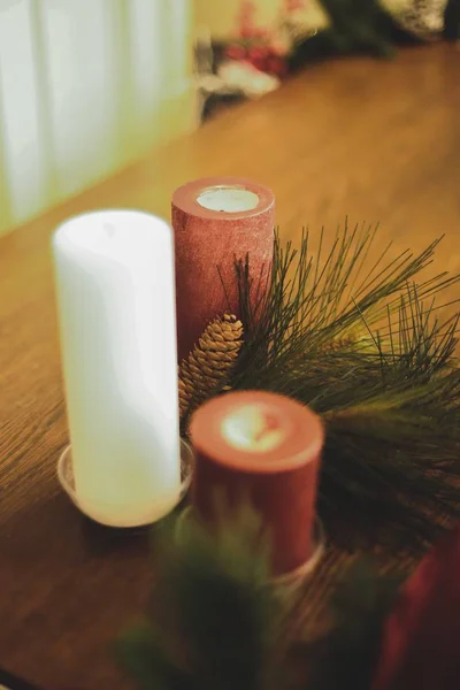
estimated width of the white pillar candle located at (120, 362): 6.5 cm
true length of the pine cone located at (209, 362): 8.0 cm
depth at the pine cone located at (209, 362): 87.1 cm
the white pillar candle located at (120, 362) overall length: 18.7 cm
